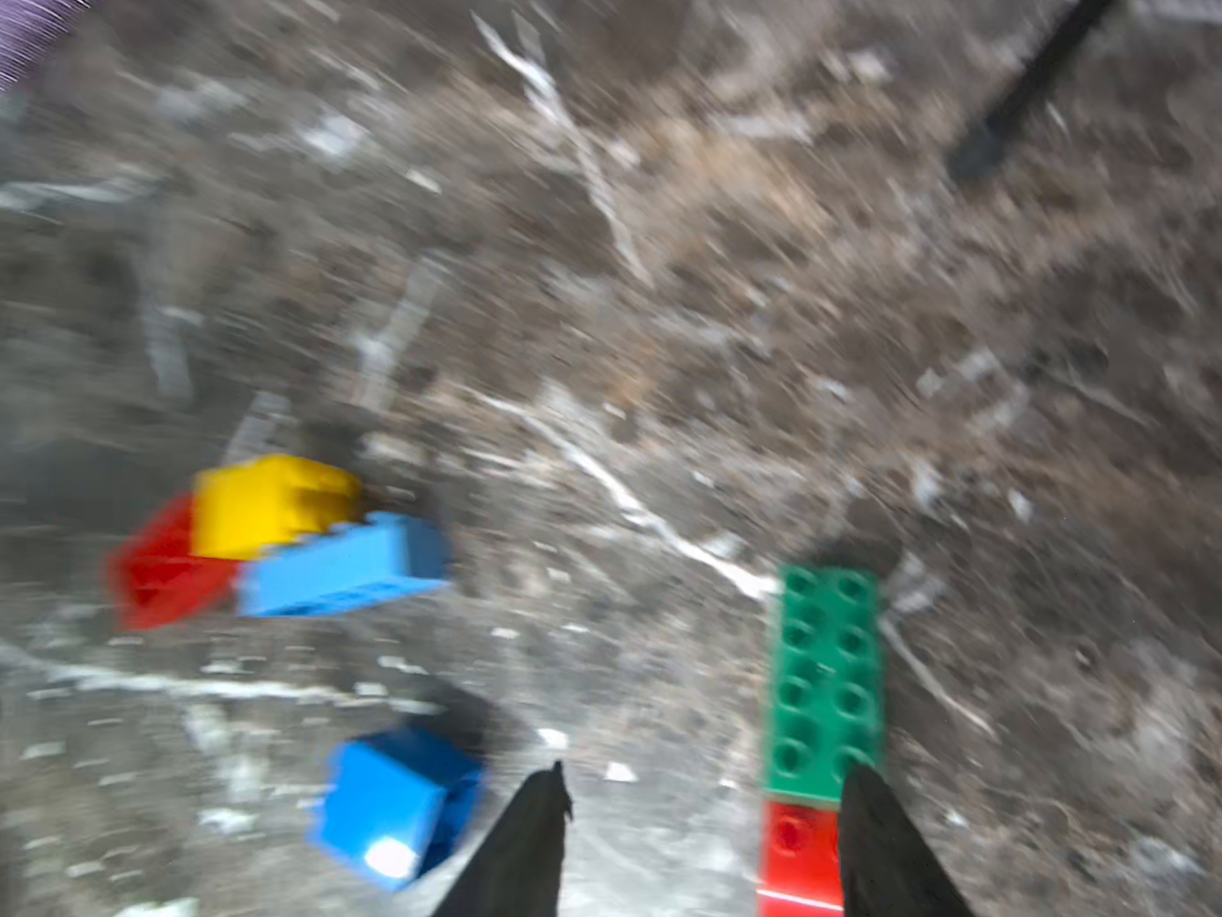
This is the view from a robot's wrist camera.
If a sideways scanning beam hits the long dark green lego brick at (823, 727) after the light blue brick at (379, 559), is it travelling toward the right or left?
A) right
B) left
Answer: A
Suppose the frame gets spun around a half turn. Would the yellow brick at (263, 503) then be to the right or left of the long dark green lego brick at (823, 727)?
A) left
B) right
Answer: B
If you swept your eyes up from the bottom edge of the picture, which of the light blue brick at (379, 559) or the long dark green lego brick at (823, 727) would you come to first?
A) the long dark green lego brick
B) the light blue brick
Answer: A
